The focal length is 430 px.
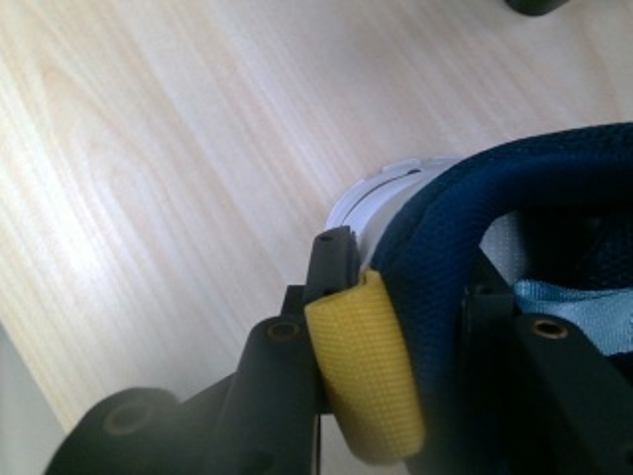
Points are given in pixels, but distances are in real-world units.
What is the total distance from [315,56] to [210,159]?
0.185 feet

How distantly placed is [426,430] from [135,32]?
0.18 meters

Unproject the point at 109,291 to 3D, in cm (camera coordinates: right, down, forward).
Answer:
(-8.2, 2.2, 17.8)

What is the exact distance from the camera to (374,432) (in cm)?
7.0

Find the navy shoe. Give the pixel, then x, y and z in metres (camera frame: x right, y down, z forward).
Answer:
[574,198], at (0.052, -0.008, 0.083)

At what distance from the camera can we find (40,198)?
0.18 m

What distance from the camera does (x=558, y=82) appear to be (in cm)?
14.8

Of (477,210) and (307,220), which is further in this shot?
(307,220)

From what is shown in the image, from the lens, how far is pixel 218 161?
170 mm

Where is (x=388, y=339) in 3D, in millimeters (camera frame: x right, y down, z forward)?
(12, 17, 72)

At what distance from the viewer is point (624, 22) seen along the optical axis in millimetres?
144

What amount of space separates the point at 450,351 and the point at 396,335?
0.01 m

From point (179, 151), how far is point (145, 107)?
22 mm

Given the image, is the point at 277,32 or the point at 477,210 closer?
the point at 477,210

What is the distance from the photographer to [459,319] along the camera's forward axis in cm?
7.6

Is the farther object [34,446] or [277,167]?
[34,446]

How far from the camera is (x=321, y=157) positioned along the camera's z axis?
0.16 meters

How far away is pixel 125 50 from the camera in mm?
176
